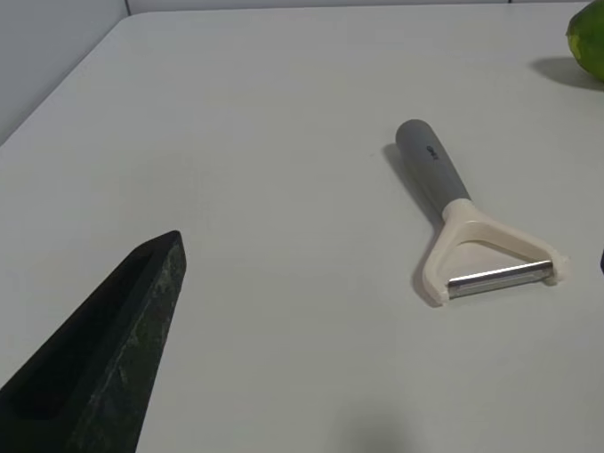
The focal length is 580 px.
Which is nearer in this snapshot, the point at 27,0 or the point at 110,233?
the point at 110,233

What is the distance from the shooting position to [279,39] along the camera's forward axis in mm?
532

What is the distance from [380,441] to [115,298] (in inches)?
5.99

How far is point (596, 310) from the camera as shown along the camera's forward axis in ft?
0.85

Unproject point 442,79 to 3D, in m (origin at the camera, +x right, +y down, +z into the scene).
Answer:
(0.111, -0.114, 0.448)

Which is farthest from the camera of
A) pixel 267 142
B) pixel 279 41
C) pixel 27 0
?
pixel 279 41

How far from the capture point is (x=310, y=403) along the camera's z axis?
0.24 m

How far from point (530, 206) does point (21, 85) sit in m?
0.39

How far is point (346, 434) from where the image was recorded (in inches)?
8.81

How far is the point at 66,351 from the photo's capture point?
8.9 centimetres

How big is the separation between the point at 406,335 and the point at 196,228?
0.14 meters

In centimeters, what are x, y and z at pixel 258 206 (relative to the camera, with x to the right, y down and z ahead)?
(-2.5, -1.2, 34.4)

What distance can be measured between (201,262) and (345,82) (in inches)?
8.50

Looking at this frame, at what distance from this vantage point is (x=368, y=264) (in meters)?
0.30

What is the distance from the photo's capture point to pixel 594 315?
25.6 centimetres

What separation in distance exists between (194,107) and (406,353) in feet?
0.90

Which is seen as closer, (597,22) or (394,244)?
(394,244)

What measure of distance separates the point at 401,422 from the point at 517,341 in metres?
0.07

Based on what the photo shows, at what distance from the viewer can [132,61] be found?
20.38 inches

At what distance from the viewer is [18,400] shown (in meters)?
0.08

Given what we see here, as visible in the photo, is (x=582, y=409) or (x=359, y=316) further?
(x=359, y=316)

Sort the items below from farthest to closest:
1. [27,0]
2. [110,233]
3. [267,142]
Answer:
[27,0] → [267,142] → [110,233]

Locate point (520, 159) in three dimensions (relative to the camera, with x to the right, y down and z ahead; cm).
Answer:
(13.9, -4.2, 35.7)
